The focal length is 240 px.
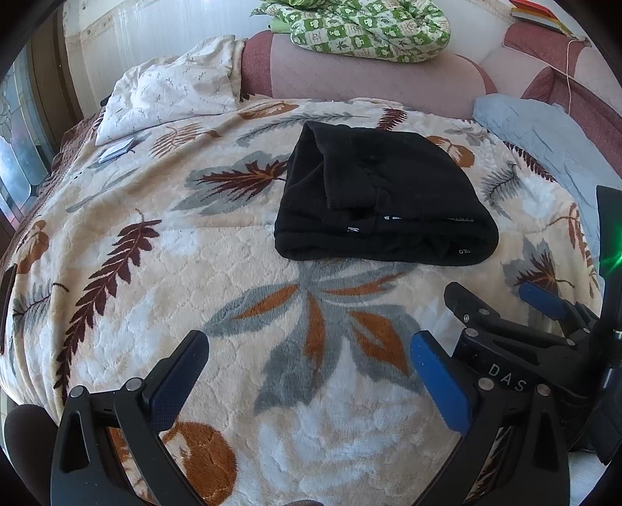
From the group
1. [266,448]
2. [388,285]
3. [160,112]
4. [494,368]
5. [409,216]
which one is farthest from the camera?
[160,112]

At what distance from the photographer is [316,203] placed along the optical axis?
0.561 ft

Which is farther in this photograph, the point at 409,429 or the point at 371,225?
the point at 371,225

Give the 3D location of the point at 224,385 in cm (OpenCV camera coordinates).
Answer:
(-5.4, 7.8, 12.9)

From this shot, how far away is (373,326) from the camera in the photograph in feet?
0.509

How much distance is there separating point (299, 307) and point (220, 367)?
0.068 m

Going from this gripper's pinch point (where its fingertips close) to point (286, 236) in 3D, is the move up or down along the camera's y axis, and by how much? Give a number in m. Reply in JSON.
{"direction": "up", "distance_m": 0.053}

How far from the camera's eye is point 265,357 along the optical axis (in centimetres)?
14.1

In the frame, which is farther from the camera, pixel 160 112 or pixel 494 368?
pixel 160 112

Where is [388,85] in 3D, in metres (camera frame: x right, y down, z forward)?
(0.197, -0.445, 0.461)

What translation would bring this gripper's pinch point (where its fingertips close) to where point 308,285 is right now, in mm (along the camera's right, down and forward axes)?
(-1, -18, 45)

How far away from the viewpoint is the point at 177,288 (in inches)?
6.65

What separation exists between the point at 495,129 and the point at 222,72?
0.670 metres

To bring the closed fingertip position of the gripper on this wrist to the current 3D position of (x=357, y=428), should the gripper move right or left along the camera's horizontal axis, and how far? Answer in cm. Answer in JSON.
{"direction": "right", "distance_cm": 2.8}

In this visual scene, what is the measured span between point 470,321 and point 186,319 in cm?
18.5

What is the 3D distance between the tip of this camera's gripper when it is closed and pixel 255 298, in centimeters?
5.4

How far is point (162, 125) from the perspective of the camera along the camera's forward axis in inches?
15.40

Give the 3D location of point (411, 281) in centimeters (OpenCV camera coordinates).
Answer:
(8.0, 1.5, 17.8)

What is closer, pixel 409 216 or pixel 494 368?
pixel 494 368

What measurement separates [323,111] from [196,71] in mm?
314

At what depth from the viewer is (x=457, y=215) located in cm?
15.4

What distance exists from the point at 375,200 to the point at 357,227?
0.024m

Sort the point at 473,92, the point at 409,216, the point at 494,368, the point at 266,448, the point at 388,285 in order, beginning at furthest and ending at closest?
1. the point at 473,92
2. the point at 388,285
3. the point at 409,216
4. the point at 266,448
5. the point at 494,368

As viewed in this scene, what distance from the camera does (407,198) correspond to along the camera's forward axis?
157mm

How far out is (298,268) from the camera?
0.605 feet

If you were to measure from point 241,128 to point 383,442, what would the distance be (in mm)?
458

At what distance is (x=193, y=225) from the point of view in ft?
0.691
